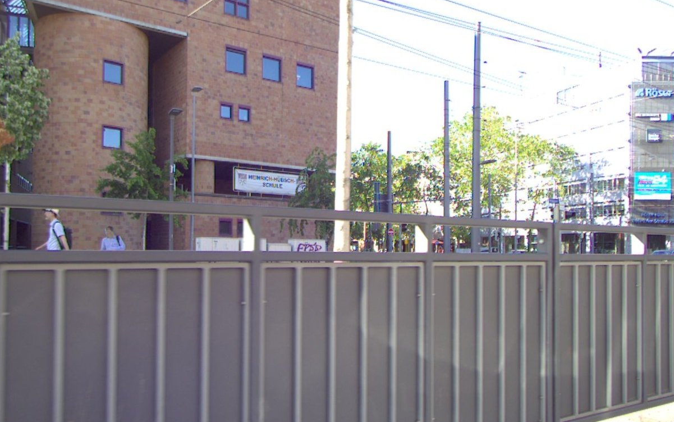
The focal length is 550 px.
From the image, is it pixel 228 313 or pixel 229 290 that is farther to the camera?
pixel 229 290

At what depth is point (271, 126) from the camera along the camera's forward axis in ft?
113

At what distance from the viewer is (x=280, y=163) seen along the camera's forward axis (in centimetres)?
3515

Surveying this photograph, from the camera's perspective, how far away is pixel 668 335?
3052 mm

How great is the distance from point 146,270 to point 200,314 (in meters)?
4.45

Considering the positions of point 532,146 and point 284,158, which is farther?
point 532,146

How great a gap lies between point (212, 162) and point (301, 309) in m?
24.4

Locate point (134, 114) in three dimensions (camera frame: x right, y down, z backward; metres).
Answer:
(-11.10, -5.08, -29.61)

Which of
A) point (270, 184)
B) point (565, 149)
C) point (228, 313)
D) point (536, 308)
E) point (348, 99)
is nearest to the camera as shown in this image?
point (536, 308)

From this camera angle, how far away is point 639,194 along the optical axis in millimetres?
72444

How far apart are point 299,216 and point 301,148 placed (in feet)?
23.5

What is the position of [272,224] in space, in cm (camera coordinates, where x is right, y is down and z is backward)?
(-411, 81, -3423)

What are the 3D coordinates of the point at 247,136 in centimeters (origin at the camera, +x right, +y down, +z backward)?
(-552, -431, -3343)

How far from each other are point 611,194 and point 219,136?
60.2 meters

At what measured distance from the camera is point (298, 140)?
35814mm

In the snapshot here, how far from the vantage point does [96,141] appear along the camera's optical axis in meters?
27.7

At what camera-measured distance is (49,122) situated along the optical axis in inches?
1080

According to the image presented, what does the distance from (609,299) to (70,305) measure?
993 cm

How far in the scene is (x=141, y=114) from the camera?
30.5m

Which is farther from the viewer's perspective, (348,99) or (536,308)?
(348,99)

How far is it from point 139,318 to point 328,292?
526 cm

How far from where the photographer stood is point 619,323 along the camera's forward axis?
9.21 ft

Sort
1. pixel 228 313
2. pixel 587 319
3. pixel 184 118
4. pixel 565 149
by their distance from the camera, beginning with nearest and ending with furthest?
pixel 587 319 → pixel 228 313 → pixel 184 118 → pixel 565 149
